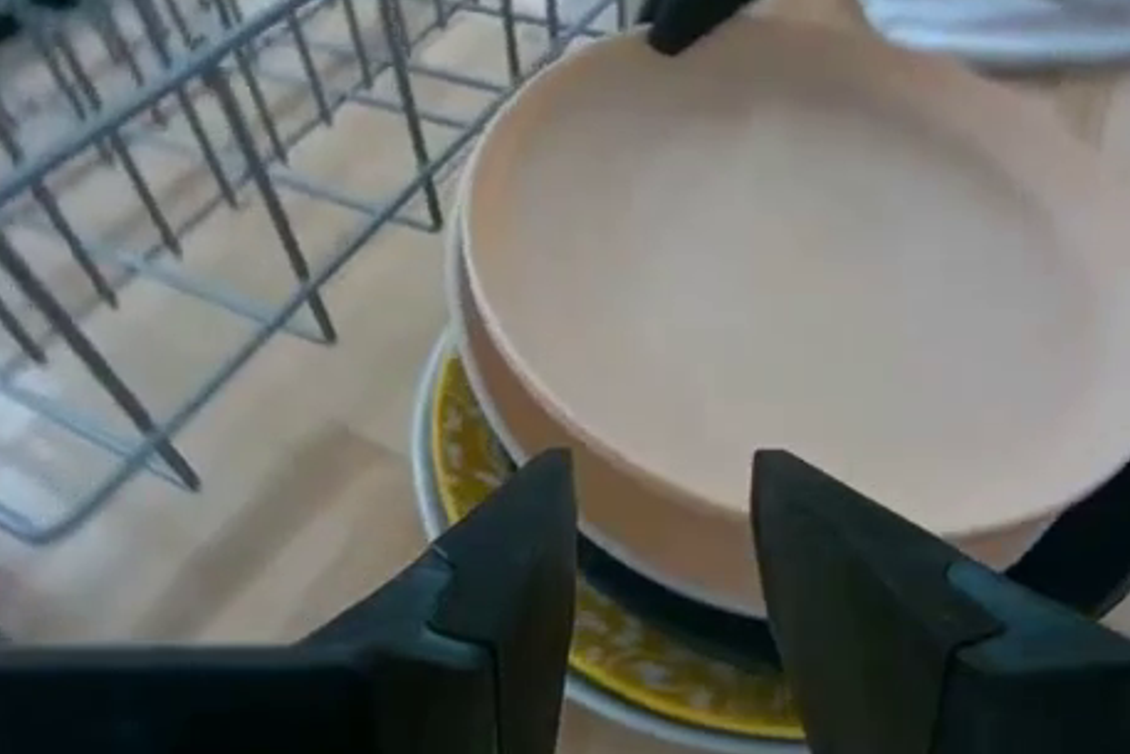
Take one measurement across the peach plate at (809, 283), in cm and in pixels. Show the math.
Actual span ≈ 18.3 cm
Edge pixels: (573, 55), (1030, 544)
Apparent span = √((1030 - 573)² + (544 - 55)²) = 669 px
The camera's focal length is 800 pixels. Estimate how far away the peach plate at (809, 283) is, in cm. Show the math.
Depth = focal length × actual span / apparent span = 800 × 18.3 / 669 = 21.9 cm
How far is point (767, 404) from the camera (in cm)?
20.4
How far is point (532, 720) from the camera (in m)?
0.071
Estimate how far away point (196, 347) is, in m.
0.336
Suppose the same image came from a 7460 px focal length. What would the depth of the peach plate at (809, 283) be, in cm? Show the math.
Depth = focal length × actual span / apparent span = 7460 × 18.3 / 669 = 204.1 cm
